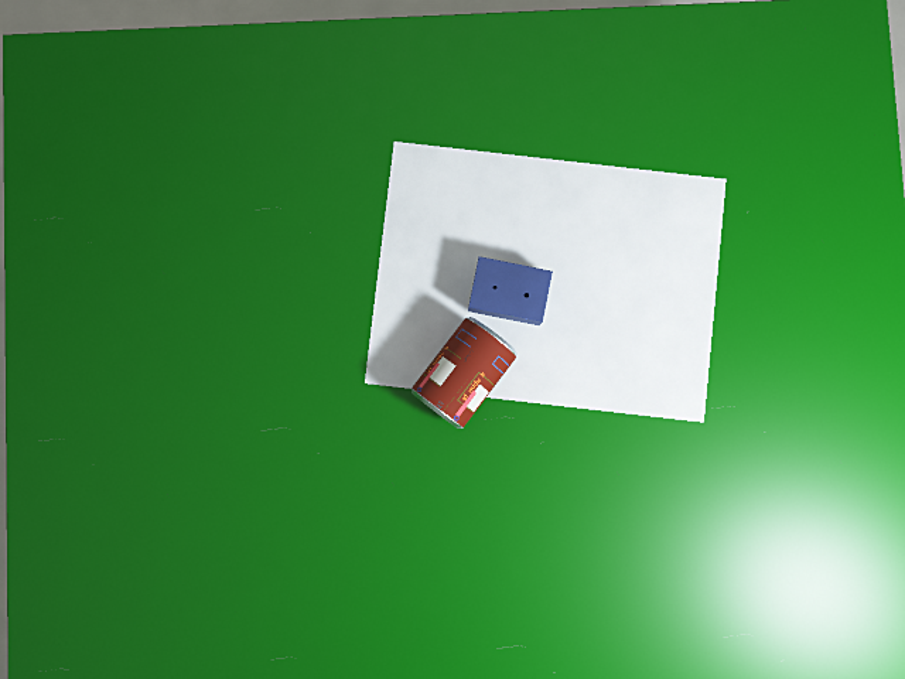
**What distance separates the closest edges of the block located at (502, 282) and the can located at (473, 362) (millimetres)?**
10 millimetres.

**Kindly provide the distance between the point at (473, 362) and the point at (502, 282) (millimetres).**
104 millimetres.

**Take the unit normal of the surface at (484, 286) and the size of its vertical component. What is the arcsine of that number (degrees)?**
90°.

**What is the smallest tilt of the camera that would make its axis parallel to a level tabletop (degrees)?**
85°.

